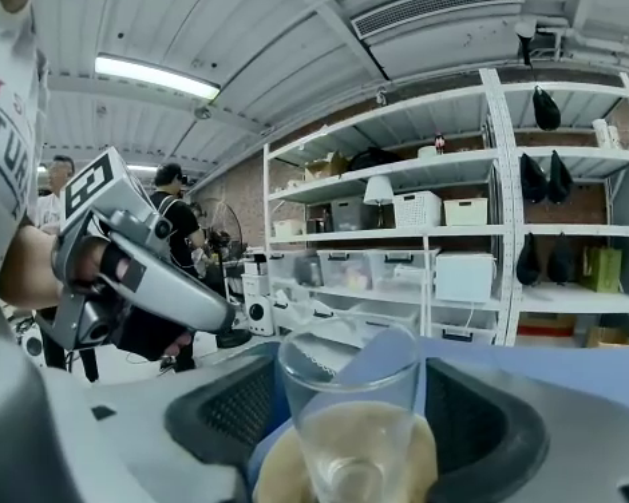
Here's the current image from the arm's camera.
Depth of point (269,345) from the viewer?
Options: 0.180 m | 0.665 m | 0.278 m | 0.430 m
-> 0.278 m
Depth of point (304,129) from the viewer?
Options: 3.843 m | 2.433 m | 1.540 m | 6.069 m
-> 2.433 m
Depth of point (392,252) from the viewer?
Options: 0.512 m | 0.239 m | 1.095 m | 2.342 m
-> 1.095 m
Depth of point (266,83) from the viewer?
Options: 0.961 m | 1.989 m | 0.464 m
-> 1.989 m
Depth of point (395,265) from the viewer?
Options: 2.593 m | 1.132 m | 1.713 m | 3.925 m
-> 1.132 m
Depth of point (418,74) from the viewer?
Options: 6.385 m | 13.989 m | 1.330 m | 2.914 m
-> 1.330 m
